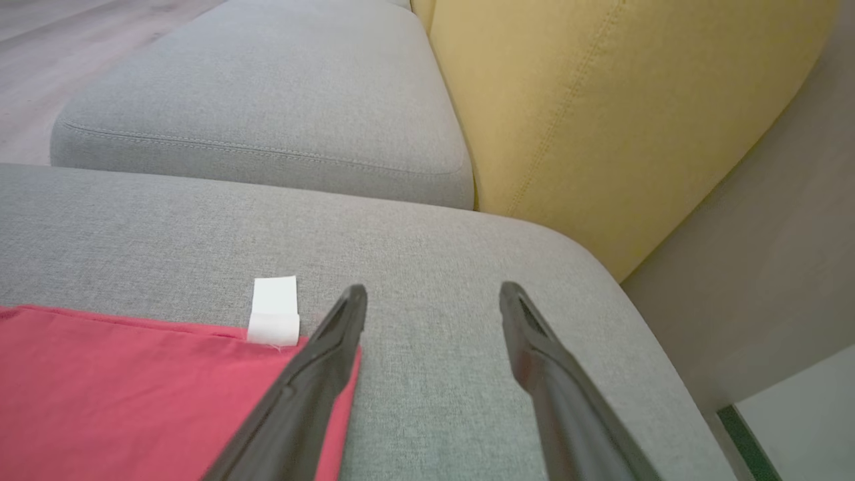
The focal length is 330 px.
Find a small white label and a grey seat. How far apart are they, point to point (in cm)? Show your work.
Small white label: at (274, 318), depth ≈ 19.1 cm
Grey seat: at (286, 95), depth ≈ 44.5 cm
Offset in the image plane ≈ 28.5 cm
Depth offset = 44.5 − 19.1 = 25.4 cm
Straight-line distance = √(offset in the image plane² + depth offset²) = √(28.5² + 25.4²) = 38.2 cm
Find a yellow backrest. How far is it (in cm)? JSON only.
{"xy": [618, 94], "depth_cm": 34.4}
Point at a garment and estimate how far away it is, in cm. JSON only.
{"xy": [131, 395], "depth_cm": 14.9}
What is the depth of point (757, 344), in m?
0.427
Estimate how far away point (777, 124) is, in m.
0.392
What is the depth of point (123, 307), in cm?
17.8
